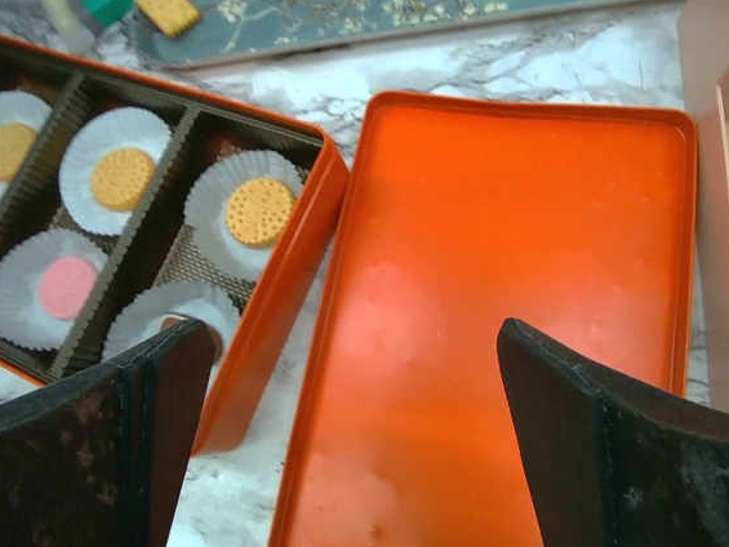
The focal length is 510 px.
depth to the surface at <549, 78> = 33 cm.
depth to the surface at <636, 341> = 28 cm.
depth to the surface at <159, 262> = 34 cm.
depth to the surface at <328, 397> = 31 cm.
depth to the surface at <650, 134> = 31 cm.
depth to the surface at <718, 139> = 26 cm.
